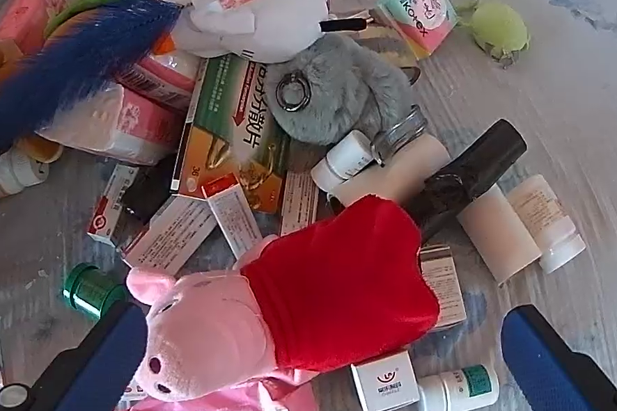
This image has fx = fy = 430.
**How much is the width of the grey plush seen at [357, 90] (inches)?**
4

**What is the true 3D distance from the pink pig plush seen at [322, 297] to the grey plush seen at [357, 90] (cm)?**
16

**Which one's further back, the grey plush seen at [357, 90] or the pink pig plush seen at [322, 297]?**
grey plush

